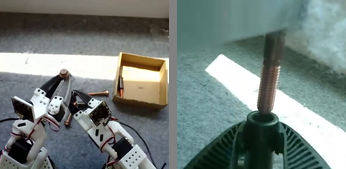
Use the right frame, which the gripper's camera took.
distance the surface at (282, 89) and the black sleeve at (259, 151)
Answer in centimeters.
About 29 cm.
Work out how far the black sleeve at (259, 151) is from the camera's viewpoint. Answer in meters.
Roughly 0.11 m.
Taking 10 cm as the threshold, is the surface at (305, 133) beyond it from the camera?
Yes.
